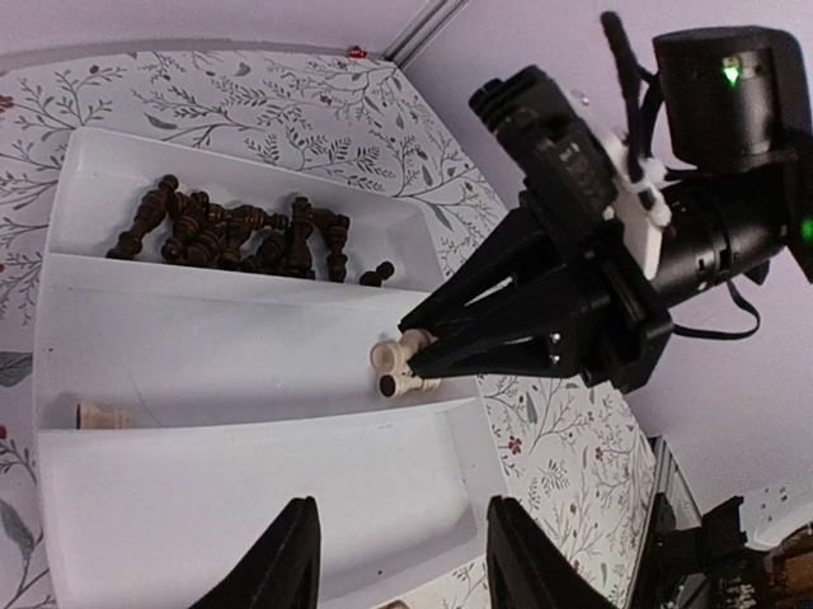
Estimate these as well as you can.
<question>Say how far the tool tip is from the white two-compartment plastic tray at pixel <241, 374>.
Options: 16.0 cm | 26.7 cm</question>
<answer>16.0 cm</answer>
